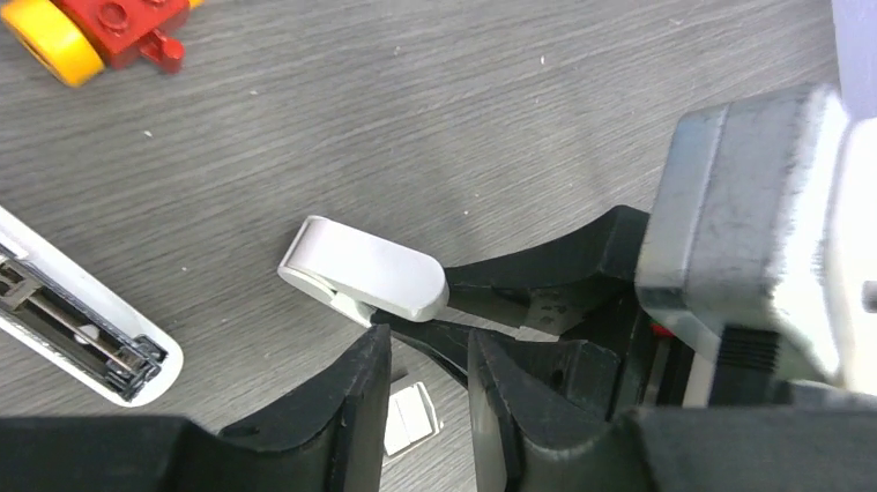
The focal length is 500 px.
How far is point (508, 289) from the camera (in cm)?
17.5
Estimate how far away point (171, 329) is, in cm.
19.6
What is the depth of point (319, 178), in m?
0.22
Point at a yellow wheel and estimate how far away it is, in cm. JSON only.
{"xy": [58, 44], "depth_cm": 15.4}
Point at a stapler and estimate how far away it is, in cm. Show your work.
Position in the image: (54, 315)
Edge pixels: (13, 336), (70, 260)
Span in pixels = sqrt((70 - 13)^2 + (336 - 260)^2) = 95 px
True span ≈ 2.9 cm
Distance = focal length * true span / span in pixels = 500 * 2.9 / 95 = 15.3 cm
